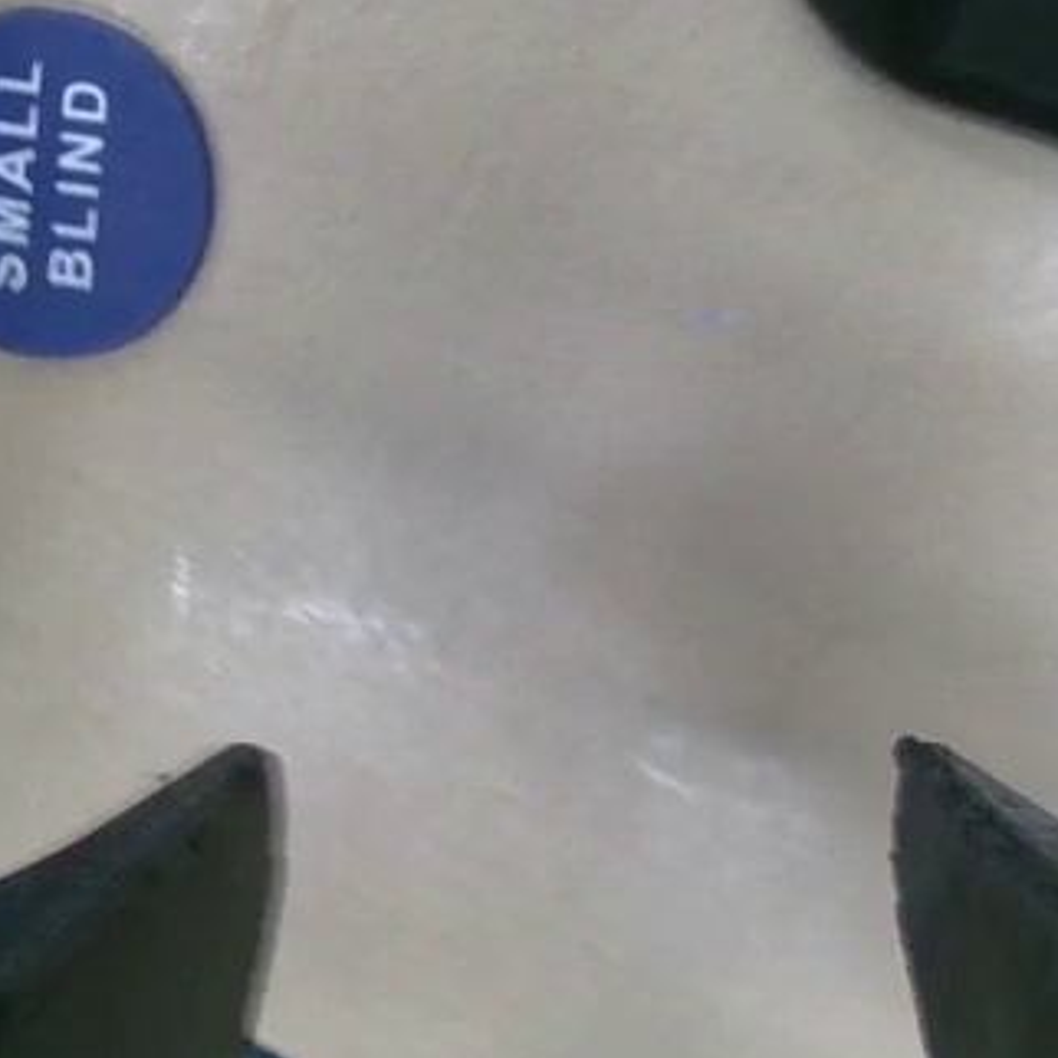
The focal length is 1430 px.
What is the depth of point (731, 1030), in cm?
20.7
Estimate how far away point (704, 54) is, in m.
0.18
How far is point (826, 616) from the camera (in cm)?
19.2
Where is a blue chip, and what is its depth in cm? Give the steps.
Pixel: (44, 133)
Edge pixels: (47, 8), (47, 356)
Apparent size = 356 - 8 = 348 px
True size: about 4.8 cm
Depth = focal length * true size / apparent size = 1430 * 4.8 / 348 = 19.7 cm
